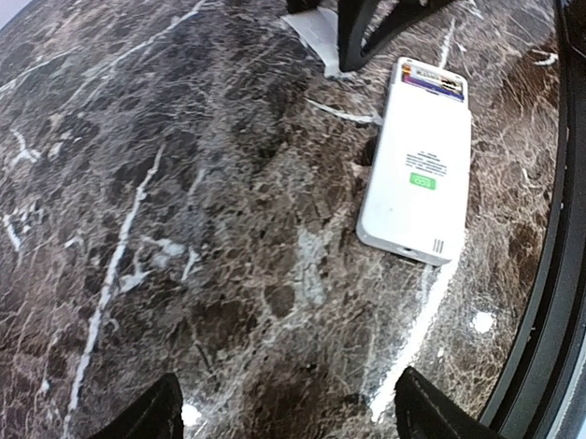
is the camera less than 30 cm away from point x=467, y=98
yes
Tell me the distance from the viewpoint to point x=49, y=414. Answer in centimetres. Tell me briefly.
The camera depth at point x=49, y=414 is 13.0 cm.
What's the range from the camera to point x=294, y=180? Answer in centimetres. Tell me briefly.
Point x=294, y=180 sits 17.8 cm from the camera.
